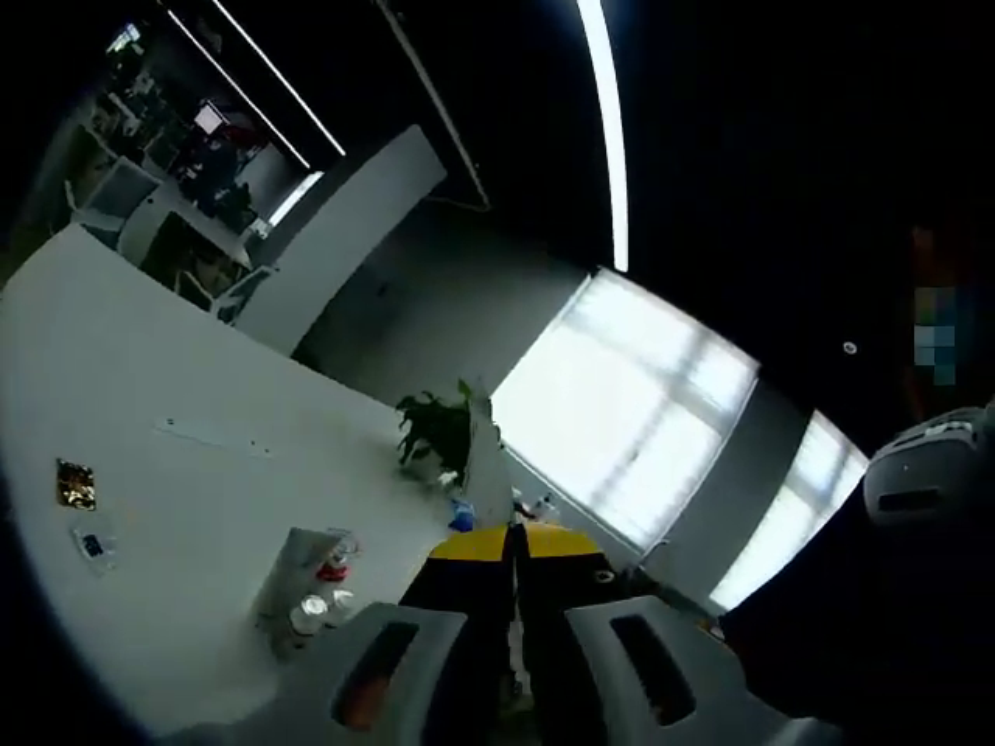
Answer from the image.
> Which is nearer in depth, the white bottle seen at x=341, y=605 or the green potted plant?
Of the two, the white bottle seen at x=341, y=605 and the green potted plant, the one nearest the camera is the white bottle.
